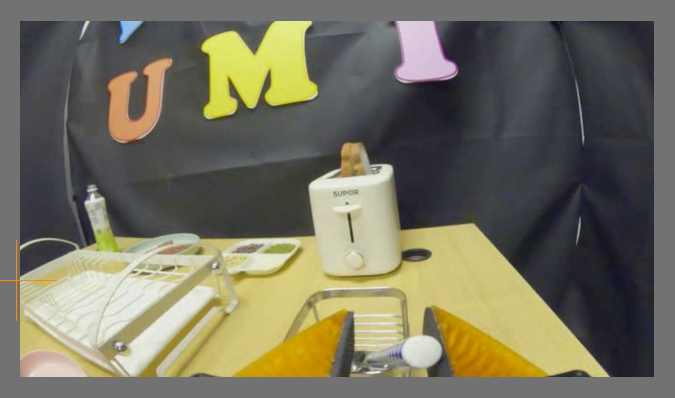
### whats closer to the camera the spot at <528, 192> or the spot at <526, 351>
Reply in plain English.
That's the spot at <526, 351>.

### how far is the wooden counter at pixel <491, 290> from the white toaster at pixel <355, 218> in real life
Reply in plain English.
Close to 213 millimetres.

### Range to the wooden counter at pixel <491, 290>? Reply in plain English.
Depth: 312 millimetres.

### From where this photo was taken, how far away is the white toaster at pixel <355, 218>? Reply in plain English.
The depth is 414 millimetres.

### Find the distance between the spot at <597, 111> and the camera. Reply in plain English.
It's roughly 515 millimetres from the lens.

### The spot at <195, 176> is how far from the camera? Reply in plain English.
Approximately 814 millimetres.

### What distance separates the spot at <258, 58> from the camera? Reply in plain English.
Around 734 millimetres.

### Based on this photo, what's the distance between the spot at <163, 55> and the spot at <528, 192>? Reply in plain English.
Estimated: 1239 millimetres.

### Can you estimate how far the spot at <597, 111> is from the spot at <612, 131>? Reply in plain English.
The distance is about 82 millimetres.

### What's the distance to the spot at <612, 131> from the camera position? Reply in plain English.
Depth: 473 millimetres.

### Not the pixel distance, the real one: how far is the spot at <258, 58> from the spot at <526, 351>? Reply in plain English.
Somewhere around 904 millimetres.

